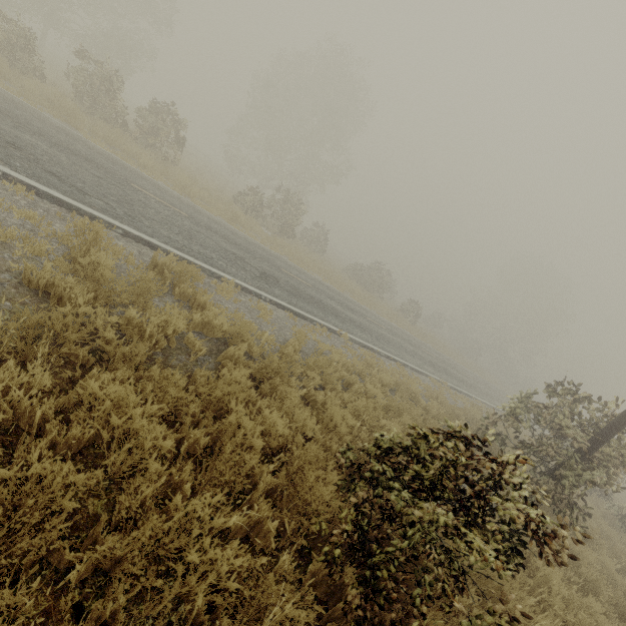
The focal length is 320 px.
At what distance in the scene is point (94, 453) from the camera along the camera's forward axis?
2909 millimetres

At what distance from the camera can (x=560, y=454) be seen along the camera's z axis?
850 centimetres

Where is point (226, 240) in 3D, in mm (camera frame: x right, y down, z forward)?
(-3005, -2520, 11170)

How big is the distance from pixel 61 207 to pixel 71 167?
228 cm

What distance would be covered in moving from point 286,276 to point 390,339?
256 inches

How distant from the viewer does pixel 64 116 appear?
12906mm

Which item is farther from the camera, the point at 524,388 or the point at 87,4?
the point at 524,388

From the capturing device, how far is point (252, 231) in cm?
1875

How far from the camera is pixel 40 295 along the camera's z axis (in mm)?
3815

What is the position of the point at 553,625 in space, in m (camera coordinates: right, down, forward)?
(3.43, 4.46, 4.59)

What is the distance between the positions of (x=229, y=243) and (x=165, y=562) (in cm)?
989

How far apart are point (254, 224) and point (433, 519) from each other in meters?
19.3

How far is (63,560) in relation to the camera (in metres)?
2.12

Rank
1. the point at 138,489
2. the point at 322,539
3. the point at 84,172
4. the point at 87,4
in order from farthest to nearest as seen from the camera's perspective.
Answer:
the point at 87,4
the point at 84,172
the point at 322,539
the point at 138,489

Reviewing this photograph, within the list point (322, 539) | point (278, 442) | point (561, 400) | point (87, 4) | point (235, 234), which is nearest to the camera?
point (322, 539)

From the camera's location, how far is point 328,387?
20.9ft

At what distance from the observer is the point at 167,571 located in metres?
2.51

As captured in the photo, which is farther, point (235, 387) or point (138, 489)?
point (235, 387)

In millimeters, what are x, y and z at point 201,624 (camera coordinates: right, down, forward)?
(-802, 2247, 2316)

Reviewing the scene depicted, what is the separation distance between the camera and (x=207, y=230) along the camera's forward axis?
1064 cm

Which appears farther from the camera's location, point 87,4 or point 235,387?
point 87,4
